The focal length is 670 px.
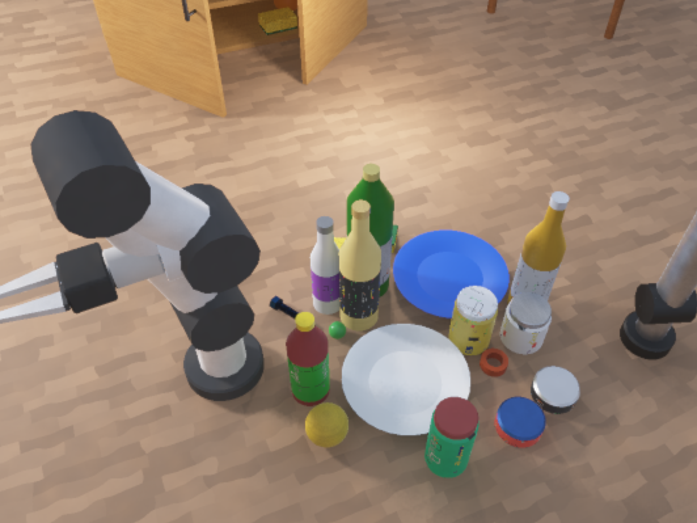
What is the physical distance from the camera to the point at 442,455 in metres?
1.051

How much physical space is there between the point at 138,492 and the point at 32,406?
26.6 cm

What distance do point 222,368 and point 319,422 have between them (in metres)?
0.205

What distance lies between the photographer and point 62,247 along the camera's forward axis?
4.792ft

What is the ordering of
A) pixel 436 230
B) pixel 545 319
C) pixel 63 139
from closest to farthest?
pixel 63 139 < pixel 545 319 < pixel 436 230

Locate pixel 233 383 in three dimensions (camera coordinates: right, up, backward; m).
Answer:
(-0.201, -0.216, -1.195)

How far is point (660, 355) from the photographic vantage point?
124.9cm

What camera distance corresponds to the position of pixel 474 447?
1.146 metres

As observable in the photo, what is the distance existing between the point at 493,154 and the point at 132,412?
3.385 feet

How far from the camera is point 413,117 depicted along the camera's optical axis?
5.807 feet

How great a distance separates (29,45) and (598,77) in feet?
5.403

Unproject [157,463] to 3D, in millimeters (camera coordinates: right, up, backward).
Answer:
(-316, -337, -1135)

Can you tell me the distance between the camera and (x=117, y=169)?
2.562 feet

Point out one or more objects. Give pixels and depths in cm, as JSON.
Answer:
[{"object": "jar", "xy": [473, 320], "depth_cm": 118.7}, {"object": "ball", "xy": [326, 425], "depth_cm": 110.1}, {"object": "bottle", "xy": [541, 252], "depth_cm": 118.5}]

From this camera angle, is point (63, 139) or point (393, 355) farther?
point (393, 355)

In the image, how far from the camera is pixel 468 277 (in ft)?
4.579

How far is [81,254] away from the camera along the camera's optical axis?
0.923 m
